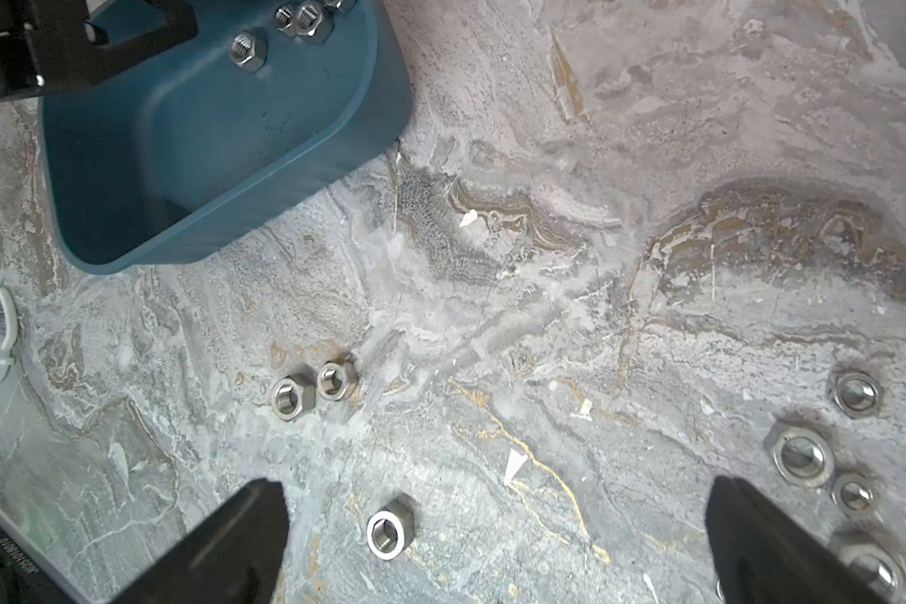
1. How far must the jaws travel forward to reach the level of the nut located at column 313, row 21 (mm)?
293 mm
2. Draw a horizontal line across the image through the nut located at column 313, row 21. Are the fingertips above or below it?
below
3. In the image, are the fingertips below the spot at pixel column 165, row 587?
no
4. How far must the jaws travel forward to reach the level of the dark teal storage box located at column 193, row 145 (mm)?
278 mm
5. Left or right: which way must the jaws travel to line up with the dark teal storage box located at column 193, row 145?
left
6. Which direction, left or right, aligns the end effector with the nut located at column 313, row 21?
left
